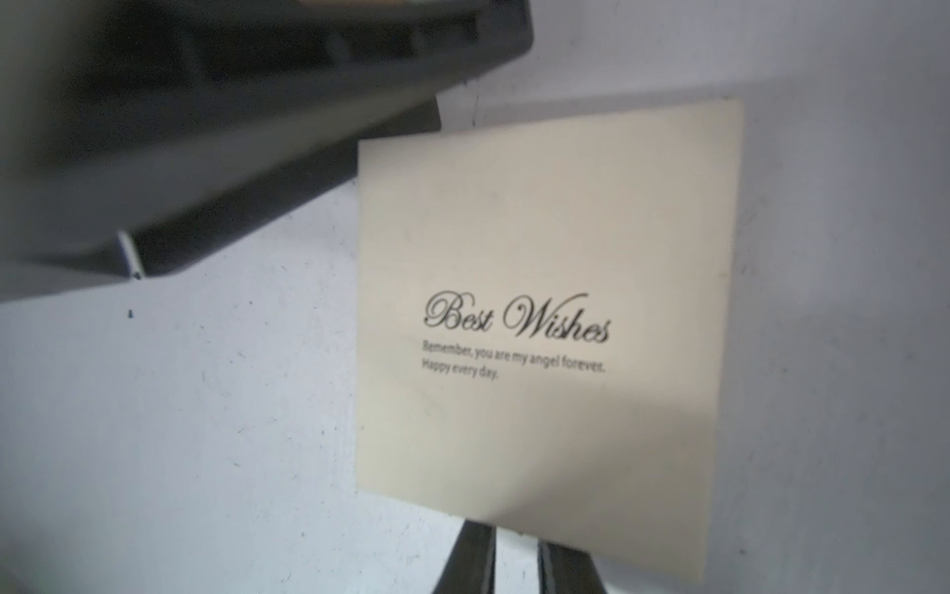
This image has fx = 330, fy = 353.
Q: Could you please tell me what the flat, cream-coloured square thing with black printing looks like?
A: A greeting card or box lid
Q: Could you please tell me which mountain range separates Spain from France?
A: The Pyrenees separate Spain from France.
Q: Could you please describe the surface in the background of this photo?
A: It is a plain, whitish surface with small dark specks and marks scattered over it.
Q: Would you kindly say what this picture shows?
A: A cream square item printed with "Best Wishes" and a short message appears in front of a speckled whitish surface, with dark gripper tips at the bottom edge and a dark grey object at the upper left.
Q: How far off is the spot near [545, 334] from whoever took this picture? (in millimetres) A rough figure will do. Leave out the unit.
A: 69
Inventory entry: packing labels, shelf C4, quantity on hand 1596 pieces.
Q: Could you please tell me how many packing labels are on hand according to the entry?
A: 1596 pieces
Q: how much do we shift the wrist sideways to center the fingers on the spot near [545, 334]
(in millimetres) A rough figure will do.
A: right: 8
